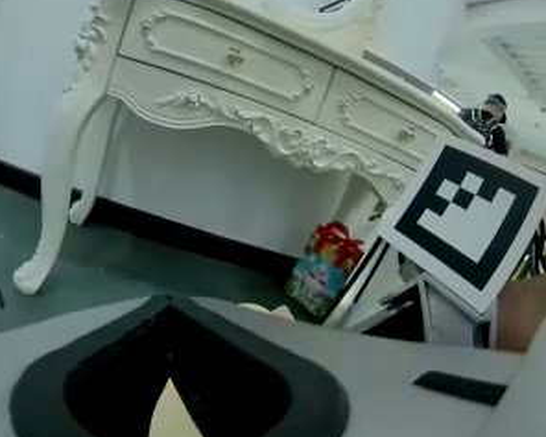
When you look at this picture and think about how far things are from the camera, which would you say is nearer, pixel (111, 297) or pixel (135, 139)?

pixel (111, 297)

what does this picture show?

it's a tilted view of an ornate white table with drawers, with a black and white square marker on the right and dark gripper parts along the bottom.

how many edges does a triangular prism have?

a triangular prism has nine edges.

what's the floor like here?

it's a dark green floor that looks smooth.

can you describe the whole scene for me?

a carved cream-white table with curved legs stands against a pale wall with a dark baseboard, on a dark green floor. a colorful bag with red on top sits on the floor near it, and a black and white marker board is on the right. someone wearing a dark cap is in the background at the upper right, and part of a gripper fills the bottom.

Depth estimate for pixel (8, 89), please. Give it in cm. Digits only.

59.0

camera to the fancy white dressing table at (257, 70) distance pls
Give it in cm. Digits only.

46.0

